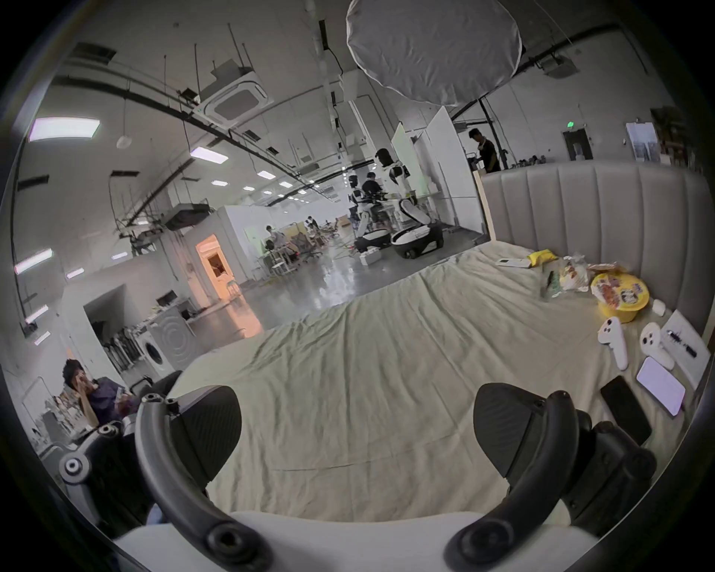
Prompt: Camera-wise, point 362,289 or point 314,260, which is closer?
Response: point 362,289

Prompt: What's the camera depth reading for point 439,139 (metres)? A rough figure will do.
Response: 2.4 meters

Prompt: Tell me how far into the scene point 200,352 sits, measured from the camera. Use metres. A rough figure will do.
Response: 2.2 meters

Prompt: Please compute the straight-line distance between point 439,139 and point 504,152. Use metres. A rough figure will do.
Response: 1.9 meters

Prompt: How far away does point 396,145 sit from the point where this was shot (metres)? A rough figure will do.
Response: 3.7 meters

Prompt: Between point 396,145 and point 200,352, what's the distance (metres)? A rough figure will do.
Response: 4.9 meters

